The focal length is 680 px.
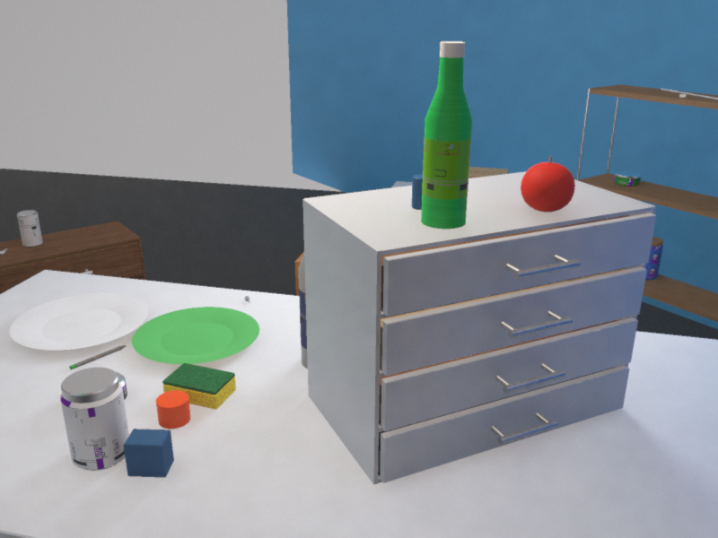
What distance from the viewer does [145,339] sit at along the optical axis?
1306 mm

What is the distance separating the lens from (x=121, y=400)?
3.143 ft

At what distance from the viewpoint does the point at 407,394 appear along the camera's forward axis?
0.890 meters

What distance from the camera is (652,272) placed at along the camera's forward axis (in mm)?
2353

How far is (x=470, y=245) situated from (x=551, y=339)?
228mm

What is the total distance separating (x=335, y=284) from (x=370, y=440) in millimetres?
219

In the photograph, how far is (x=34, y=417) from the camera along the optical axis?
108.3 cm

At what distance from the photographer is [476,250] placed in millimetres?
857

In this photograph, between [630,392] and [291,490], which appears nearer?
[291,490]

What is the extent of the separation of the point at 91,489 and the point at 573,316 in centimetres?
71.3

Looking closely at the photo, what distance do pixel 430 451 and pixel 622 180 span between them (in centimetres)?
168.6

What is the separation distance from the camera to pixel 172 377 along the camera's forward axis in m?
1.131

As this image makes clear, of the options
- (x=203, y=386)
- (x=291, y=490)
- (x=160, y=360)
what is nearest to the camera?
(x=291, y=490)

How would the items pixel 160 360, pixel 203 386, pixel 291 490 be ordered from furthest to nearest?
pixel 160 360 > pixel 203 386 > pixel 291 490

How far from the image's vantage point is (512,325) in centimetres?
93.0

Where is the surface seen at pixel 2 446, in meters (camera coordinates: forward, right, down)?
(1.011, -0.532, 0.266)

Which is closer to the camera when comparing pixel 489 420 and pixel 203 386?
pixel 489 420

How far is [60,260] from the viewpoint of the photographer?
2368mm

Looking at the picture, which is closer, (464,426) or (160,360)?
(464,426)

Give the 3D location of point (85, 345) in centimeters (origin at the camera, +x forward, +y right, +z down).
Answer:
(127.4, -51.3, 14.4)

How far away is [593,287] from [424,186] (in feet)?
0.977

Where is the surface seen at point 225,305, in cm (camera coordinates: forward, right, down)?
(148.0, -29.1, 7.9)

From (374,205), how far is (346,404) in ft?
0.958
